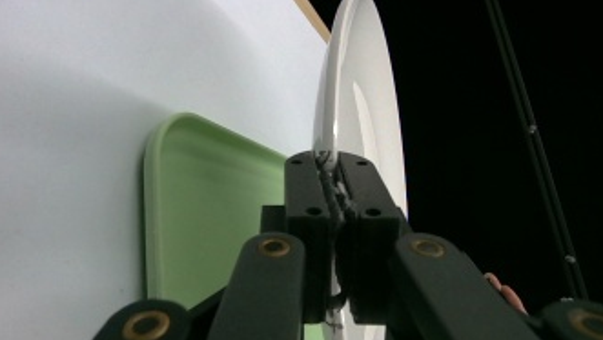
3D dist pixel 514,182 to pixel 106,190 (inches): 43.1
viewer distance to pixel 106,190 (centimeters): 17.0
